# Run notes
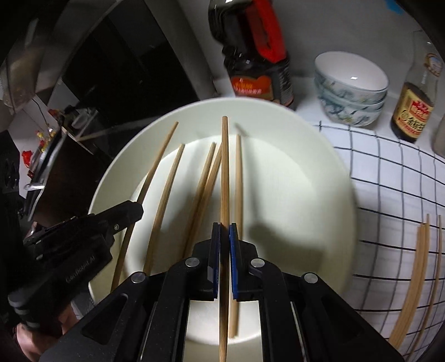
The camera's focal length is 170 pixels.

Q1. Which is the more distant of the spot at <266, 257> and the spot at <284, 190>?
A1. the spot at <284, 190>

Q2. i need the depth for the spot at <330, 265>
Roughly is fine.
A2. 107 mm

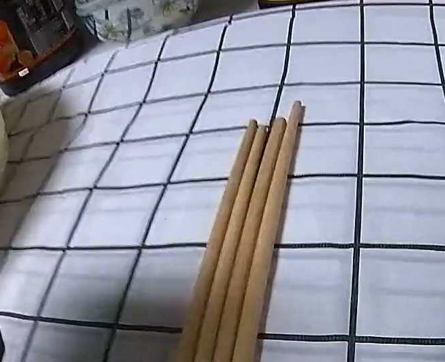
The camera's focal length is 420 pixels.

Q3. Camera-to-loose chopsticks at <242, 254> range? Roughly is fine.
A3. 162 mm

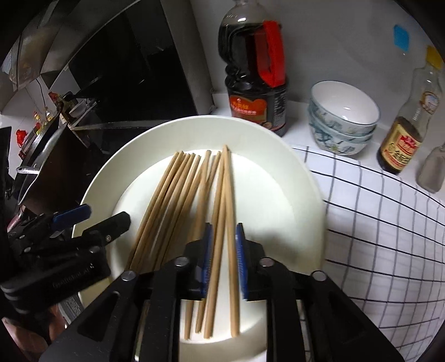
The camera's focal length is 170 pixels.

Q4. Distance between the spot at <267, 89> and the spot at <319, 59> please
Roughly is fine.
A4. 135 mm

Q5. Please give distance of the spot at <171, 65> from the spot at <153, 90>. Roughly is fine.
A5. 84 mm

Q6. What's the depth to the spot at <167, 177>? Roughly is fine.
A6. 239 mm

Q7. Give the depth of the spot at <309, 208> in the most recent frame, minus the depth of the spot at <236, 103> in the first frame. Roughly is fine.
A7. -39 mm

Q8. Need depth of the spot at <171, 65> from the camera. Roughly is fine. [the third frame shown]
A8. 228 mm

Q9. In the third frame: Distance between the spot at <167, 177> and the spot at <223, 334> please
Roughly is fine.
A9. 214 mm

